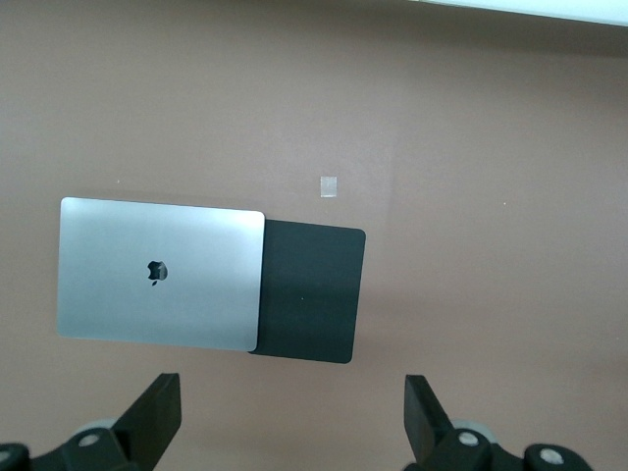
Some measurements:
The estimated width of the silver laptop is 206 mm.
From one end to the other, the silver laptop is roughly 299 mm.
